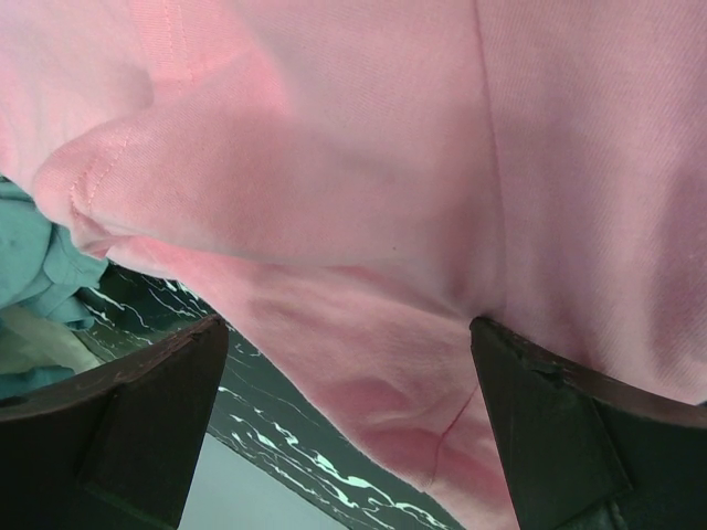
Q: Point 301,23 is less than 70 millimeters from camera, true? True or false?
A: False
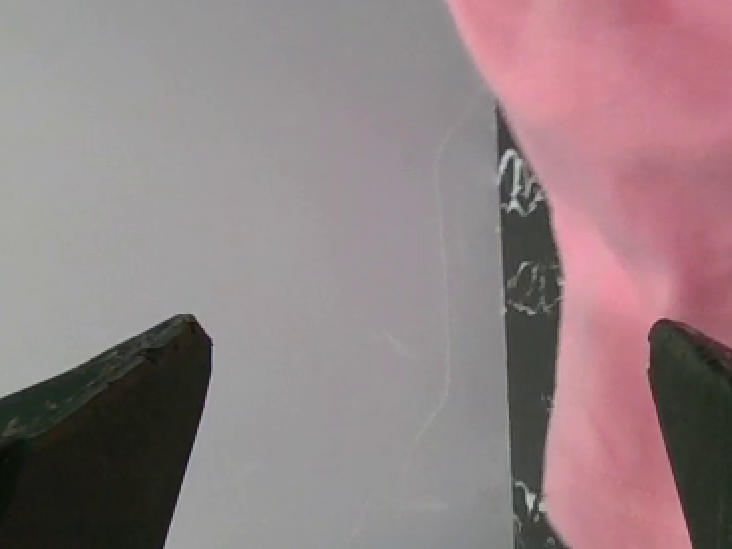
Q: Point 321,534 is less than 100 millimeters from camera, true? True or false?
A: False
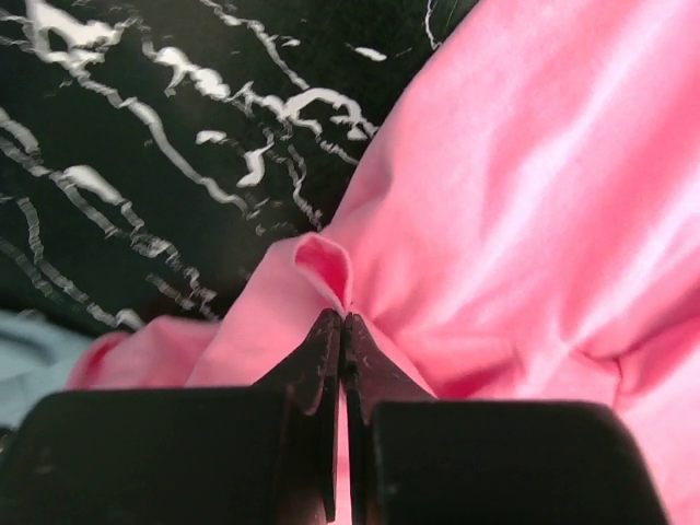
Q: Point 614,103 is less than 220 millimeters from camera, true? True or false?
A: True
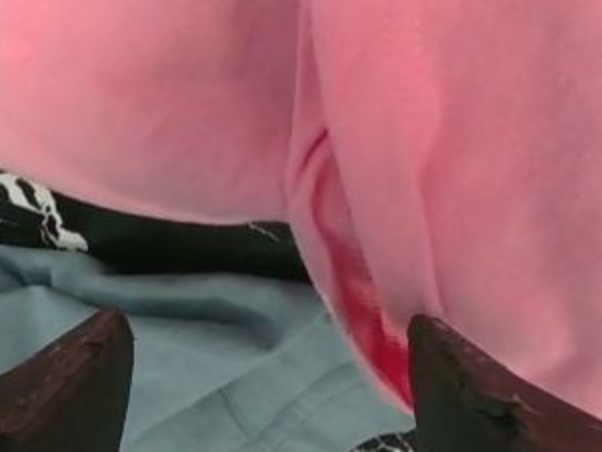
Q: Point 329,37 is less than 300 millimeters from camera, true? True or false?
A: True
